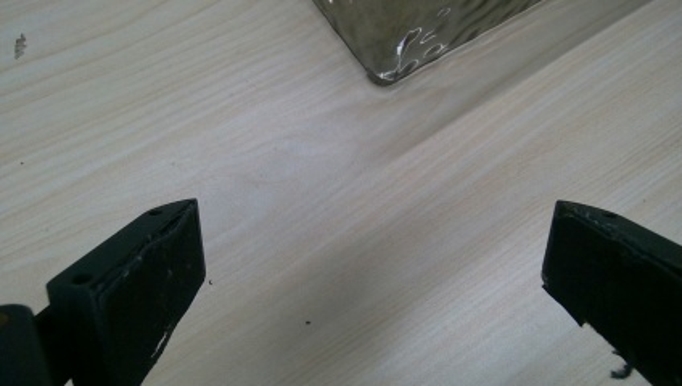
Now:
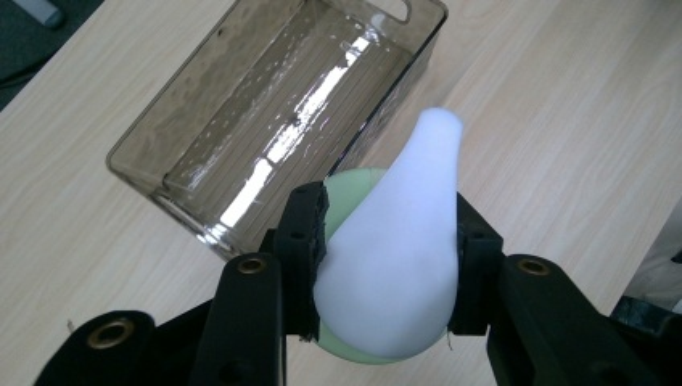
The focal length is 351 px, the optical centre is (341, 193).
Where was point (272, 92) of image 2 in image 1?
out of view
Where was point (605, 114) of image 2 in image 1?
out of view
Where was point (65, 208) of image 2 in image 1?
out of view
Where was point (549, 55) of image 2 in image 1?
out of view
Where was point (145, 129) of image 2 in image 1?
out of view
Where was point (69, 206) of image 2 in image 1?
out of view
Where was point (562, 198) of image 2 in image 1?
out of view
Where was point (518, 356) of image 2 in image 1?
on the gripper
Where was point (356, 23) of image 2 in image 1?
out of view
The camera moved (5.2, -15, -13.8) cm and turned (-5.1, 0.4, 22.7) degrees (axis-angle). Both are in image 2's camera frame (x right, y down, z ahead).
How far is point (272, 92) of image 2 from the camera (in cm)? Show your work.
Same point in image 1: out of view, so can't triangulate
Depth by eye ≈ 35.5 cm
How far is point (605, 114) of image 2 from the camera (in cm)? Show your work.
Same point in image 1: out of view, so can't triangulate
Depth by eye ≈ 33.1 cm
